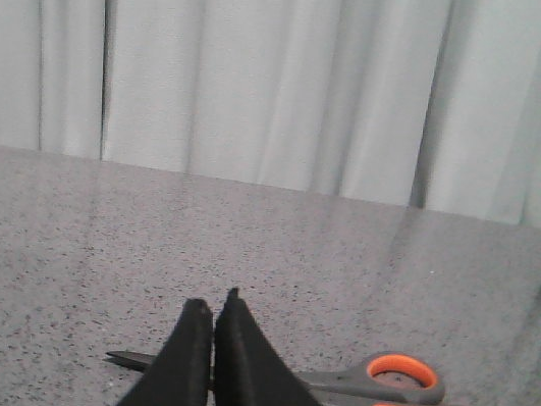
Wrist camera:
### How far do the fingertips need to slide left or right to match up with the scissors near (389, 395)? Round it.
right by 9 centimeters

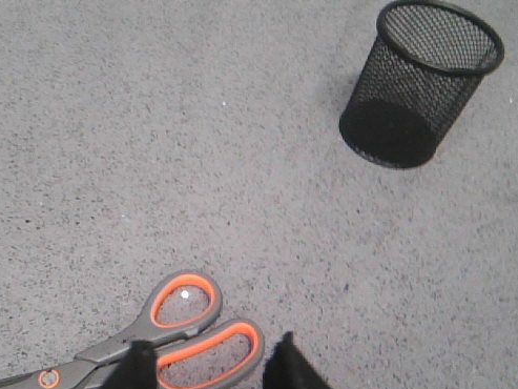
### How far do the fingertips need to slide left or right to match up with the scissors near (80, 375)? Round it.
left by 7 centimeters

